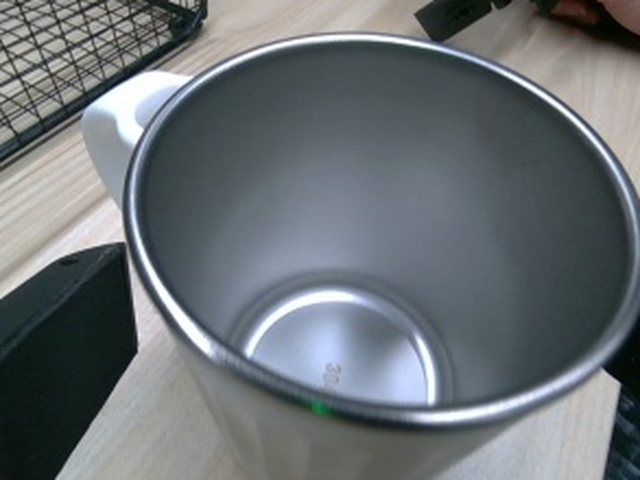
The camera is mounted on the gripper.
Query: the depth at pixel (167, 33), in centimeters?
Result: ~29.6 centimeters.
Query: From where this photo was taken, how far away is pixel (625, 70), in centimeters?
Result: ~31.3 centimeters.
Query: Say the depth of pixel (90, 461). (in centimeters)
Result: ~14.7 centimeters.
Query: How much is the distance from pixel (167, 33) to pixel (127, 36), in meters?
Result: ~0.024 meters.
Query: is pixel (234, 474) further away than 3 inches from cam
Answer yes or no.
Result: Yes.
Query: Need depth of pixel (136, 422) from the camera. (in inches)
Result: ~6.1 inches.
